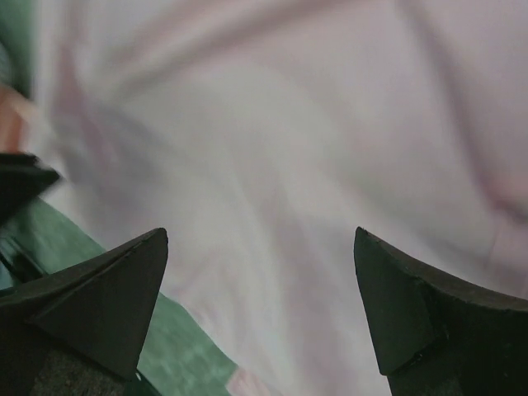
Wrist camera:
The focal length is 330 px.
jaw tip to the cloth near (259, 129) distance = 5 in
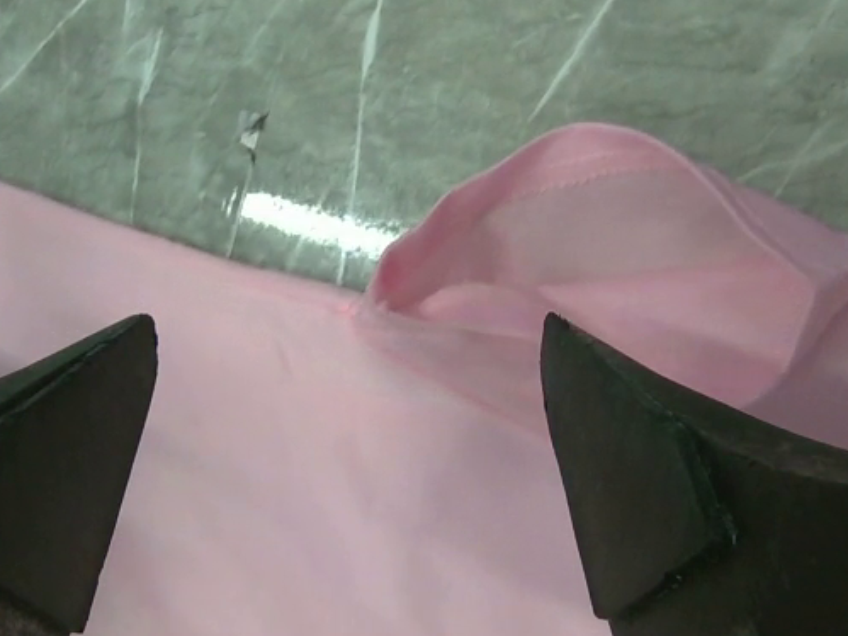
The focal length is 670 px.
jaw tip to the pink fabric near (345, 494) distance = 4 in
